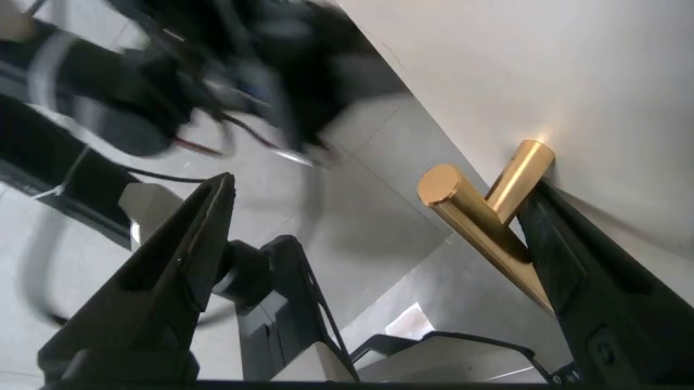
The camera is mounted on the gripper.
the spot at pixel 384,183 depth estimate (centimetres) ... 74.1
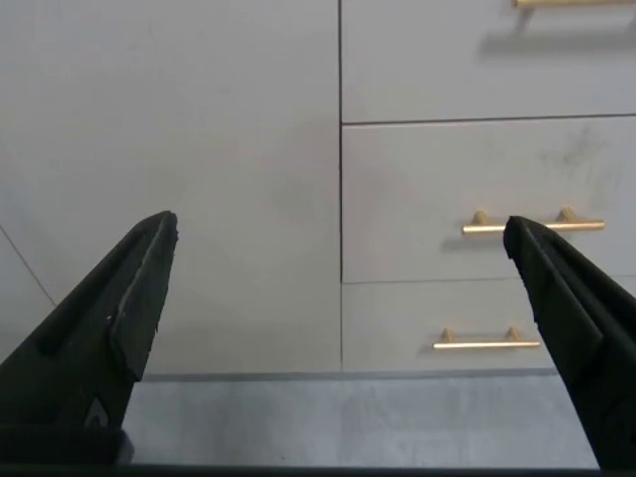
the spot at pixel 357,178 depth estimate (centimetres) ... 43.9
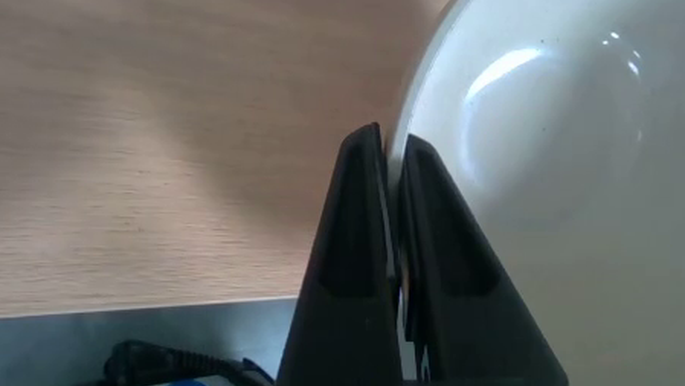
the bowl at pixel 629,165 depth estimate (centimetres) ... 17.1
